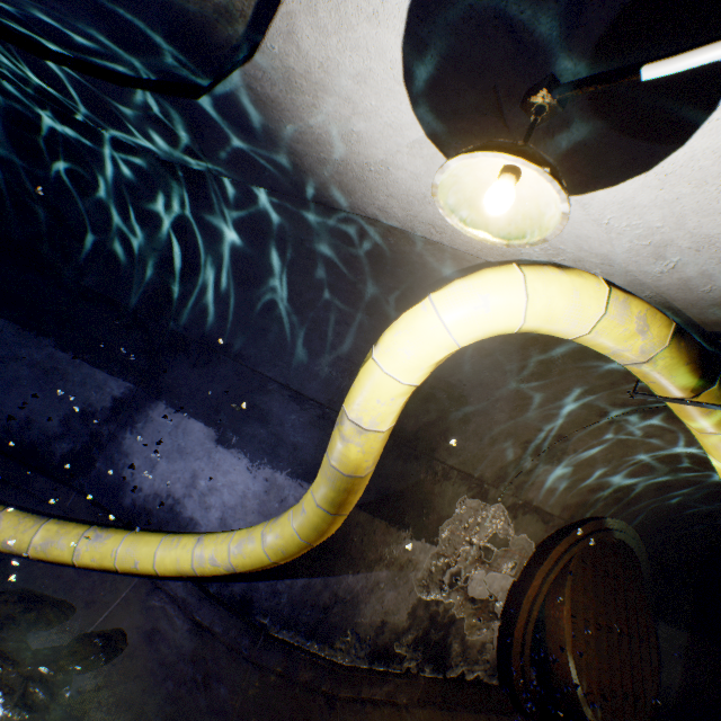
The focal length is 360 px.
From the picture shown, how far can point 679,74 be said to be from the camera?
1.12 meters

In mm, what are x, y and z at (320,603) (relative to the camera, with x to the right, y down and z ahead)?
(-454, 2757, 4094)

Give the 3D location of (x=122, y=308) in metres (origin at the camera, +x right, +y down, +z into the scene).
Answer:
(-3.39, -0.75, 5.13)

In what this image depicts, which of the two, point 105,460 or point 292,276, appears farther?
point 105,460

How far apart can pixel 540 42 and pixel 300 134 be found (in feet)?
4.81

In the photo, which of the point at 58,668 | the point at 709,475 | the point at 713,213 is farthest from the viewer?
the point at 709,475

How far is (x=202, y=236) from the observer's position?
4406 mm

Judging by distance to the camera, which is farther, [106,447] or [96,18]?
[106,447]

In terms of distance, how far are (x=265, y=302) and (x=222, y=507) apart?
258 cm

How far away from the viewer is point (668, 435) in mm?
4145

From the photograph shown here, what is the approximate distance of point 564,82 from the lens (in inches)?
50.9

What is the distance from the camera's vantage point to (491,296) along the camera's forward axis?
6.93 ft

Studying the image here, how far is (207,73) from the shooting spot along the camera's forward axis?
2.27 m

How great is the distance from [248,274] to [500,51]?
361 centimetres

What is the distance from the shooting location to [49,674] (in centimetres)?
308

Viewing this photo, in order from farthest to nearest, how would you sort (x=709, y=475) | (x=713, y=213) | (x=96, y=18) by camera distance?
(x=709, y=475) > (x=96, y=18) > (x=713, y=213)

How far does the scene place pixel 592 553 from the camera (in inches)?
221

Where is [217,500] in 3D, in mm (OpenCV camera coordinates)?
(-1768, 1740, 4473)

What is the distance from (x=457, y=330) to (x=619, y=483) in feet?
15.1

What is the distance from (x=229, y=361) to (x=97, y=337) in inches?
80.8

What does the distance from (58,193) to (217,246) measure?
7.74 feet

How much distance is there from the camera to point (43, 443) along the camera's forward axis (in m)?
4.99

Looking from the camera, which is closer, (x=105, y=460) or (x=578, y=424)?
(x=578, y=424)
